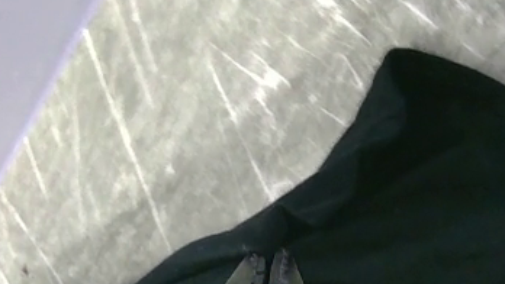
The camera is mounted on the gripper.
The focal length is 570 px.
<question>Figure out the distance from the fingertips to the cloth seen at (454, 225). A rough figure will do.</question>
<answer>It measures 16 cm.</answer>
